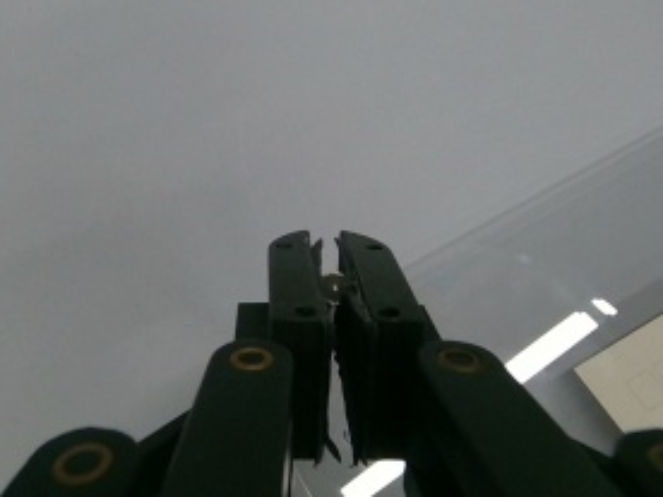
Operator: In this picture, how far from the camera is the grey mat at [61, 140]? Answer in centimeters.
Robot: 15.1cm
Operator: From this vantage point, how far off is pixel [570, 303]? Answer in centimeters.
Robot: 17.4cm
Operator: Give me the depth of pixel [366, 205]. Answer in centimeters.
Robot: 16.8cm
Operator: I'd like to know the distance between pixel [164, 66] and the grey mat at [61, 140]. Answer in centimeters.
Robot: 4.2cm
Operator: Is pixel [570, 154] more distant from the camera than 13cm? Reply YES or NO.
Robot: YES
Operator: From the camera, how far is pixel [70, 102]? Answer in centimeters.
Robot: 15.6cm
